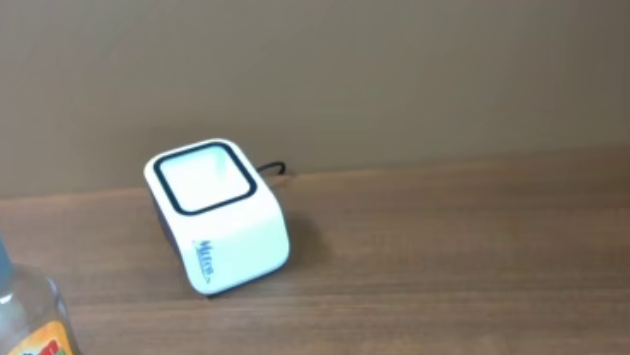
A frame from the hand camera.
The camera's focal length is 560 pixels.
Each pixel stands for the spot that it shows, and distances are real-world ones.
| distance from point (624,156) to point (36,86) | 25.5 inches. |
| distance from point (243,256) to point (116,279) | 5.0 inches. |
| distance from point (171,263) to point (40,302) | 9.9 inches. |
